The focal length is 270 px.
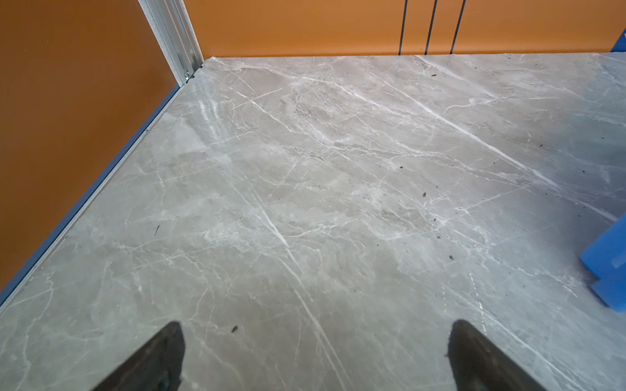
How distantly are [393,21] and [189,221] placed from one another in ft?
1.173

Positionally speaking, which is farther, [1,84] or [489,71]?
[489,71]

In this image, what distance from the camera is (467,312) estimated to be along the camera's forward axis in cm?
16.4

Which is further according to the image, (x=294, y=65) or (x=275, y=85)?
(x=294, y=65)

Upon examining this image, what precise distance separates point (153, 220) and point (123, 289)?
54 millimetres

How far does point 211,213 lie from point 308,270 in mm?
95

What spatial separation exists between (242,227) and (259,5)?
0.321 metres

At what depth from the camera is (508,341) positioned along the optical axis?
0.152 meters

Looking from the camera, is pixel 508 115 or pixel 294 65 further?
pixel 294 65

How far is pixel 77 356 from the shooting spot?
17.2 centimetres

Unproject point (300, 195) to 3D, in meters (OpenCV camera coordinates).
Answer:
(-0.010, 0.000, 0.231)

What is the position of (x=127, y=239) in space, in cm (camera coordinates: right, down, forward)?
(-14.4, 3.2, 22.0)

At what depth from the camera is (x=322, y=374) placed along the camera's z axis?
154 mm

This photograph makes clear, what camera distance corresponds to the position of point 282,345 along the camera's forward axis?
0.539ft

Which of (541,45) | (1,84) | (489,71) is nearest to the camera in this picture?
(1,84)

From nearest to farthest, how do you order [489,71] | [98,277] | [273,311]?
[273,311] < [98,277] < [489,71]

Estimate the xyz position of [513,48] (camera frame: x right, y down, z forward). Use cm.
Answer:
(28.5, -19.6, 37.1)

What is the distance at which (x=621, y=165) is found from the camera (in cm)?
21.6

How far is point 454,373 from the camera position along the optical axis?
95 millimetres

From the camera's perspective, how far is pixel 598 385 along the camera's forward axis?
5.38 inches

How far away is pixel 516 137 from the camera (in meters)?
0.249

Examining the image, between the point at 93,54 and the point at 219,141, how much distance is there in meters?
0.180

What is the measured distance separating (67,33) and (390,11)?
376 mm
